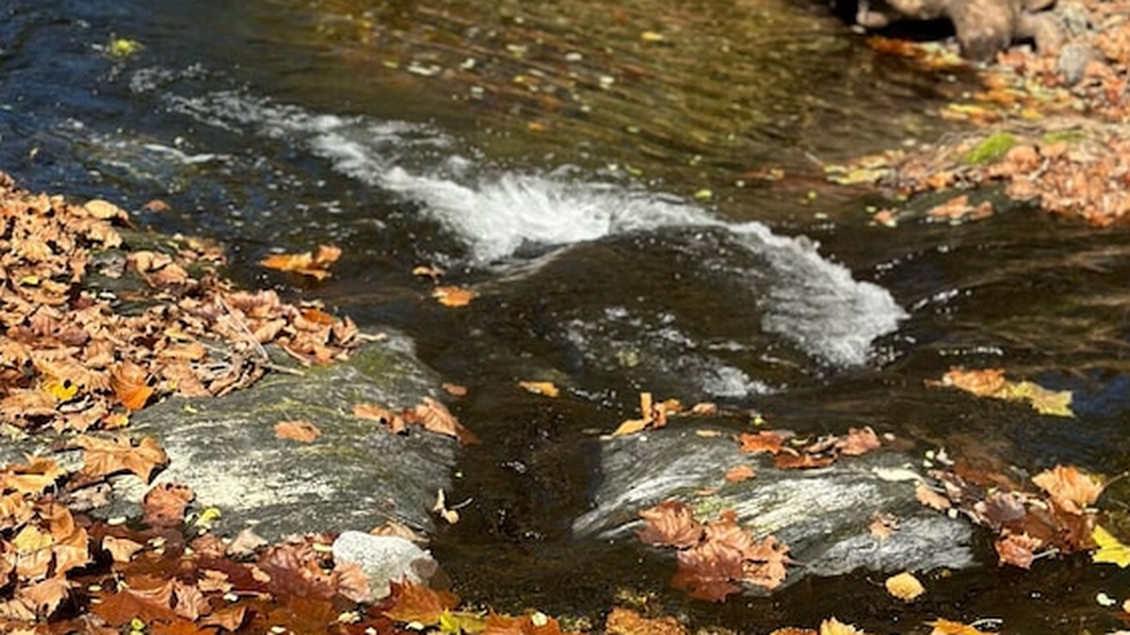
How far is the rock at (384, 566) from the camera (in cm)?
405.5
